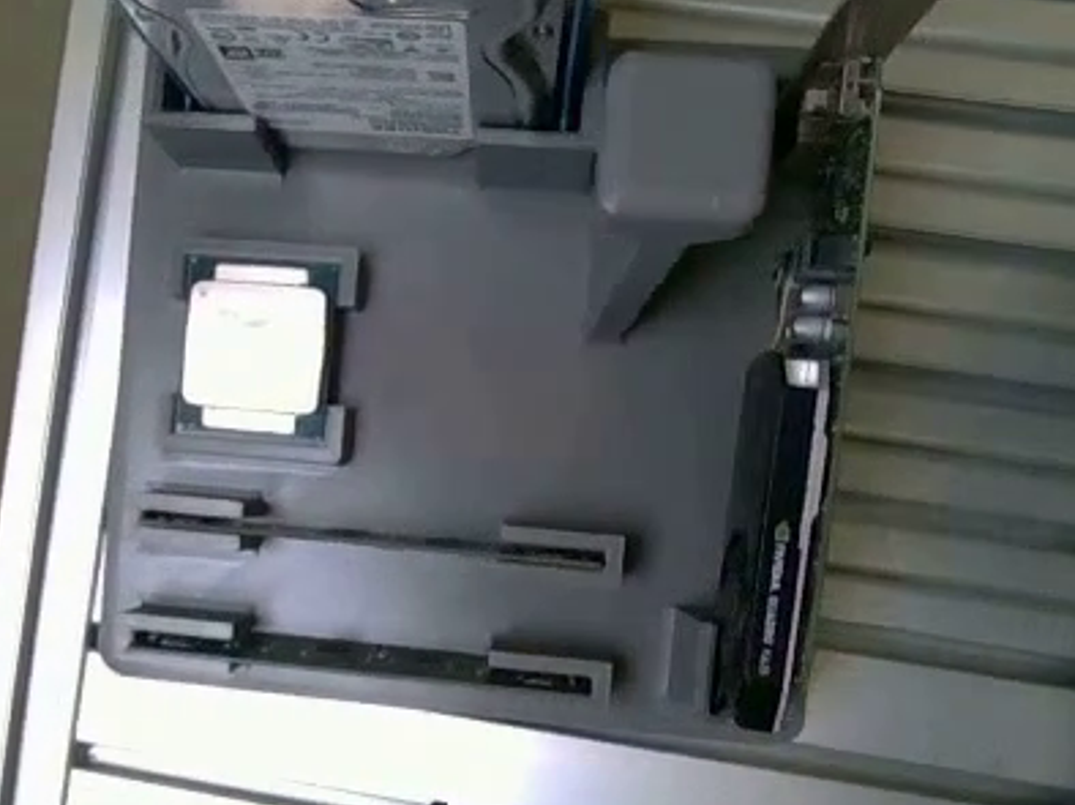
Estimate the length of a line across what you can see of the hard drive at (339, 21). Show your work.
True size: about 10.2 cm
Opposite edges: (132, 21), (577, 21)
Size in the image = 577 - 132 = 445 px
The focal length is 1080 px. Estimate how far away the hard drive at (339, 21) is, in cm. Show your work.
Distance from the camera = focal length * true size / size in the image = 1080 * 10.2 / 445 = 24.8 cm
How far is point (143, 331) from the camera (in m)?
0.335
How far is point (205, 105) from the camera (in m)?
0.291
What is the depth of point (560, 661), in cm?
30.3
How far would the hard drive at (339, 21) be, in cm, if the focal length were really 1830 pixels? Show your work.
Distance from the camera = focal length * true size / size in the image = 1830 * 10.2 / 445 = 41.9 cm
